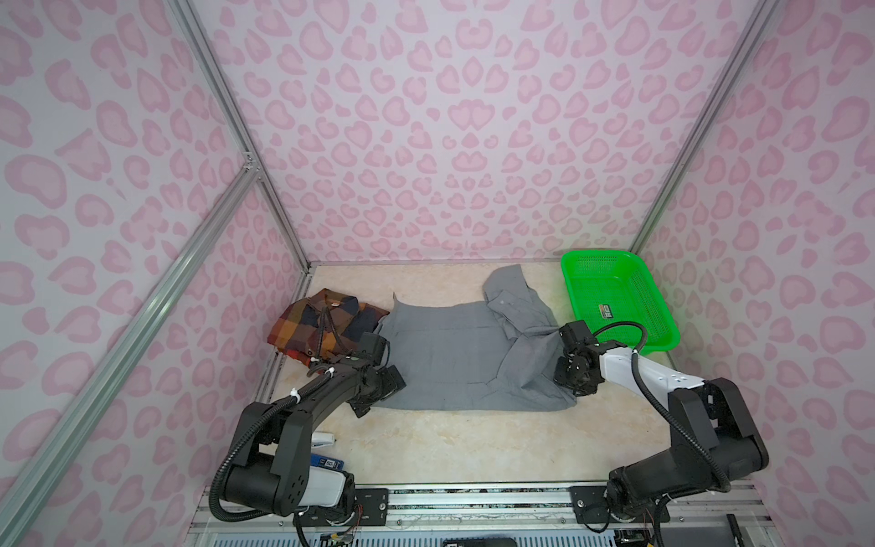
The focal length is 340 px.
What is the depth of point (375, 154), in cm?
95.9
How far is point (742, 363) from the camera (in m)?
0.819
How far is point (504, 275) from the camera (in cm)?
118.1
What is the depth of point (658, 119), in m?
0.889
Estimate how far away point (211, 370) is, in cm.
81.0
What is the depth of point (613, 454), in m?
0.820
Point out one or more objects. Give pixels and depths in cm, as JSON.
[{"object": "aluminium base rail", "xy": [531, 516], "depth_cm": 74.0}]
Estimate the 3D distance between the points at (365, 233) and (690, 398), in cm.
99.6
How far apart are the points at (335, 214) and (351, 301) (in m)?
0.300
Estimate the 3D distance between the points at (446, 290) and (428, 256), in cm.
16.6
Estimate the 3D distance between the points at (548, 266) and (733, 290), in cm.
52.2
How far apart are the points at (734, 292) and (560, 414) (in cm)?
52.0
